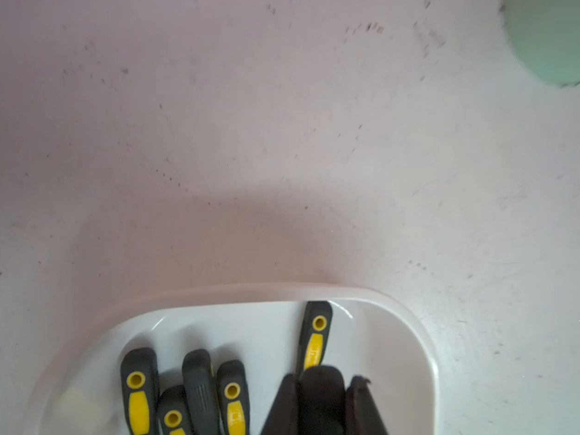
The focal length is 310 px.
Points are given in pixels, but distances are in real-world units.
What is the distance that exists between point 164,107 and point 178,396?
0.149 metres

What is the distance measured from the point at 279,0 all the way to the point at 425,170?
13.8cm

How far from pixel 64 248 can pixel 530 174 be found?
30.6 cm

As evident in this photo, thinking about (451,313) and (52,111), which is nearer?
(52,111)

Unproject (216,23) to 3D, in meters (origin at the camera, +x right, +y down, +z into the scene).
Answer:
(-0.042, -0.107, 0.188)

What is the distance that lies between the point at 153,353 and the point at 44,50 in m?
0.161

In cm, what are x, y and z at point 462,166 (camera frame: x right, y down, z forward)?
(12.3, -3.4, 20.8)

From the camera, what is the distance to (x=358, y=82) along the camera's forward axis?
19.9 centimetres

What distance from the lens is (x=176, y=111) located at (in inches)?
7.30

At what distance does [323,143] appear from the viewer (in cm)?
19.6

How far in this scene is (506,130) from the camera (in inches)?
8.36

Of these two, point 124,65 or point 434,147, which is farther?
point 434,147

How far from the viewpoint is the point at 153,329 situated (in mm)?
181

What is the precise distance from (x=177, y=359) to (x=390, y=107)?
19.5cm

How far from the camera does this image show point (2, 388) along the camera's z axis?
0.572 feet

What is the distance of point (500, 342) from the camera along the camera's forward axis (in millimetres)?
212

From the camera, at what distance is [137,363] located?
16.8 centimetres

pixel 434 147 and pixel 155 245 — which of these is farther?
pixel 434 147

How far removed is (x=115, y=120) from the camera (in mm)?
181

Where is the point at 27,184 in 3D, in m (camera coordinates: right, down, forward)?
(-0.136, -0.016, 0.176)

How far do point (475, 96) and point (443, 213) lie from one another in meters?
0.083
